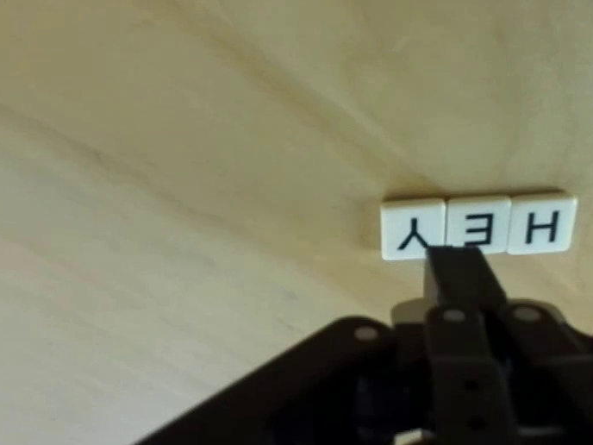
Camera distance of point (x=5, y=282), in cm?
=> 20.2 cm.
What's the distance from my viewpoint to point (x=147, y=242), in cm?
=> 19.2 cm.
I'd like the distance from the camera to point (x=439, y=242). Answer in cm.
=> 18.4 cm.
Which of the two, point (x=252, y=255) or point (x=109, y=421), is further from the camera?
=> Point (x=109, y=421).
From where this photo was taken, how far away is point (x=73, y=394), in cm?
=> 22.9 cm.
Tell me how far into the scene point (x=206, y=251) sits, measured from the camera. Answer in cm.
=> 19.3 cm.
How far apart, point to point, are point (x=5, y=282) and point (x=252, y=255), in cm?
=> 7.7 cm.
